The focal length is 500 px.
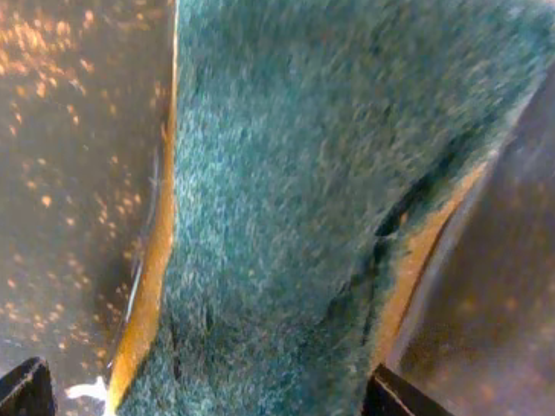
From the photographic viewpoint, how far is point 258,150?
3.50 inches

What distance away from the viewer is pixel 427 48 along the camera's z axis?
0.086 meters

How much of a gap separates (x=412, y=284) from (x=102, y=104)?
2.77 inches

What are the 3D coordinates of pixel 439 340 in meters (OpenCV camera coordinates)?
(0.032, 0.027, 0.107)

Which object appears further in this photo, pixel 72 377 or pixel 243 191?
pixel 72 377

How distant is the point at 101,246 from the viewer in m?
0.103

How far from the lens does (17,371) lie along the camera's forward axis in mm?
79

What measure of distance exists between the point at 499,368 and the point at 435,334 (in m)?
0.014

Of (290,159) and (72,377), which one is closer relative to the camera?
(290,159)

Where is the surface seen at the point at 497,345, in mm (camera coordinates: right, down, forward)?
(43, 27, 106)

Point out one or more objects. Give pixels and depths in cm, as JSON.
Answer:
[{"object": "green sponge", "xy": [327, 223], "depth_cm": 9.4}]

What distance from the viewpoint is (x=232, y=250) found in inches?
3.70

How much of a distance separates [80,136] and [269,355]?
5.9 centimetres

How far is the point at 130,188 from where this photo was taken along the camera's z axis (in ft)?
0.327

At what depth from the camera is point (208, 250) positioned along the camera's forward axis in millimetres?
94

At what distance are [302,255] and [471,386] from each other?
0.047 meters

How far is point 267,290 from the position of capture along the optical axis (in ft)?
0.317
